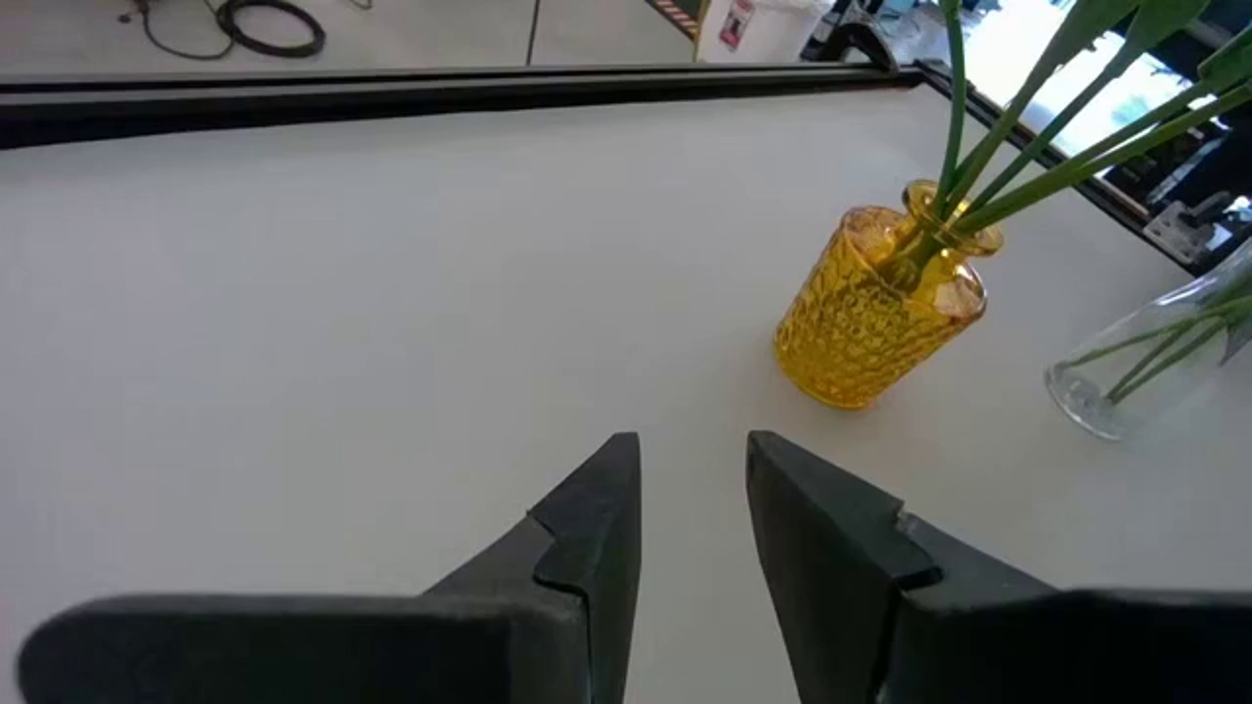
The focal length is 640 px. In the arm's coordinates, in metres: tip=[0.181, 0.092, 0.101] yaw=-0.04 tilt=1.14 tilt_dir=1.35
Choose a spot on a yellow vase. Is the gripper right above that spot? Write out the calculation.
Yellow vase: at (875, 309)
Where the gripper would land: (523, 666)
Offset right in the image ~ 0.117 m
Offset up in the image ~ 0.136 m
Image right, in the arm's axes = (cos(yaw), sin(yaw)) = (cos(-0.04), sin(-0.04)) = (0.999, -0.040)
Image up, in the arm's axes = (-sin(yaw), cos(yaw)) = (0.040, 0.999)
Move = offset right * image right + offset up * image up = 0.117 * (0.999, -0.040) + 0.136 * (0.040, 0.999) = (0.122, 0.131) m
New position = tip + move = (0.181, 0.092) + (0.122, 0.131) = (0.303, 0.223) m
Length of the move = sqrt(0.122**2 + 0.131**2) = 0.179 m
Lined up (within 0.02 m)? 0.179 >= 0.02, so no
